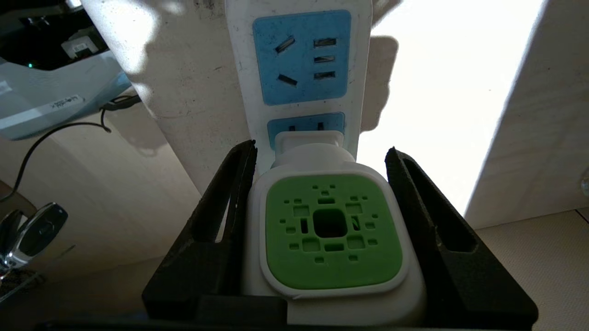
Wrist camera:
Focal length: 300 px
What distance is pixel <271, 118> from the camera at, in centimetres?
Depth: 13.4 cm.
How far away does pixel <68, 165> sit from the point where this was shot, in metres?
1.003 m from the camera.
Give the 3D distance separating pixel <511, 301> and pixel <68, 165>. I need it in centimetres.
125.2 cm or so.
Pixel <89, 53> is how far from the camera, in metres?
0.599 m from the camera.
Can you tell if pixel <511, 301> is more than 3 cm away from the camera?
Yes
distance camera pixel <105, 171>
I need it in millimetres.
Pixel <105, 171> sits about 1038 mm away.
